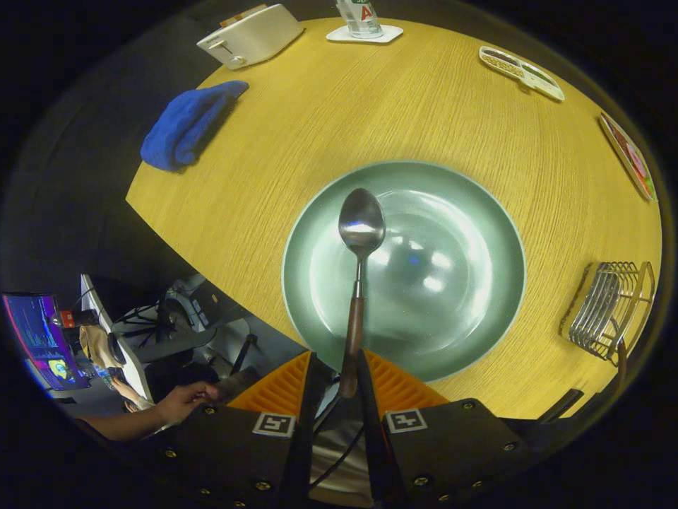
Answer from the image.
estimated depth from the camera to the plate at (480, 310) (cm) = 16.8
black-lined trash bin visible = No
